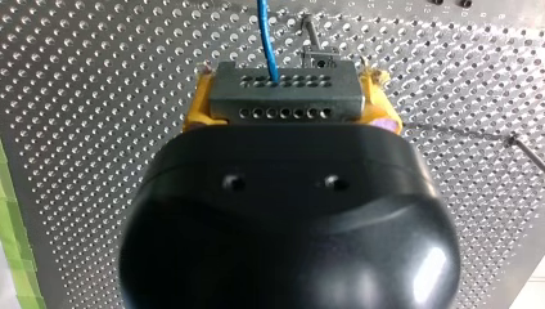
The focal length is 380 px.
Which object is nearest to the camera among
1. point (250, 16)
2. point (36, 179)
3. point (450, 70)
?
point (250, 16)

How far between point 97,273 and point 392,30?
571mm

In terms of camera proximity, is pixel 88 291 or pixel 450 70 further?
pixel 88 291

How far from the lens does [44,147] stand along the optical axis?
501 mm

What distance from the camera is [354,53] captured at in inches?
16.90

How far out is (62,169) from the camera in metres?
0.517

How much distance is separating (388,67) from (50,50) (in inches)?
14.88

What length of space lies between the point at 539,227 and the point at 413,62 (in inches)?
13.67

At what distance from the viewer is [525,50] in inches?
16.81

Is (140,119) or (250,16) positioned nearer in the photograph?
(250,16)

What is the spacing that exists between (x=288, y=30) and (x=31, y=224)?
0.469 meters

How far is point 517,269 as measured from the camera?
62.6 cm

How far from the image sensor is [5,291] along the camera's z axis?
2.171ft

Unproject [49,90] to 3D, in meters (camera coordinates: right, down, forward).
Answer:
(-0.261, -0.079, 0.454)

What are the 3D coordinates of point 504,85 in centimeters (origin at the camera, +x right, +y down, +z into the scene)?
(27.1, -8.4, 45.0)

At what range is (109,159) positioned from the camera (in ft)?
1.664

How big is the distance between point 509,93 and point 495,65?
44 millimetres

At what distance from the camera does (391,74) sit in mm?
442

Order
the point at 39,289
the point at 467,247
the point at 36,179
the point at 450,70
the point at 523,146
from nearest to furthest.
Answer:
1. the point at 450,70
2. the point at 523,146
3. the point at 36,179
4. the point at 467,247
5. the point at 39,289

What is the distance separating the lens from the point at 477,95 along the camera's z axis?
45.7cm

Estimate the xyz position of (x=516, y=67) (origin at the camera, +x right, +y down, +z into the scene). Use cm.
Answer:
(27.7, -10.3, 43.8)

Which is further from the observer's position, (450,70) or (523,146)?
(523,146)

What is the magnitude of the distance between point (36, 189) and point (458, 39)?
0.569 meters
